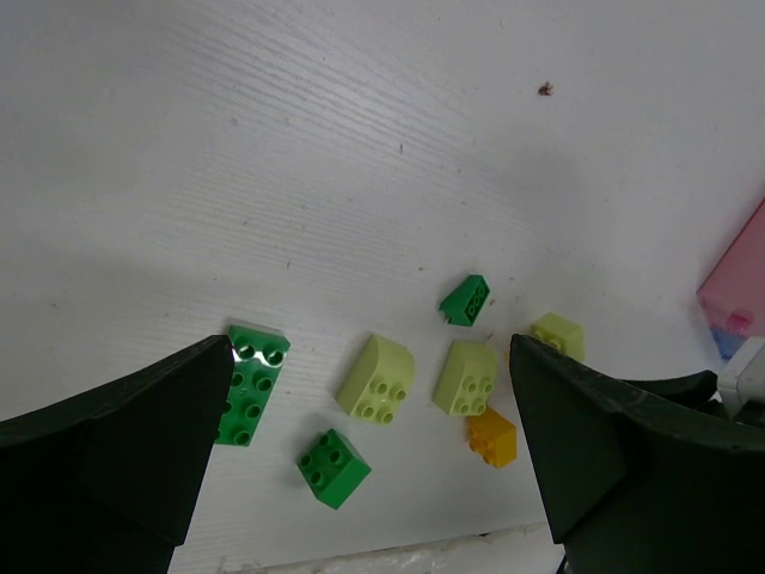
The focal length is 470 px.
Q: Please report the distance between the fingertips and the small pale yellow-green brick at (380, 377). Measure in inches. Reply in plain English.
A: Right now, the small pale yellow-green brick at (380, 377) is 5.1 inches from the gripper tips.
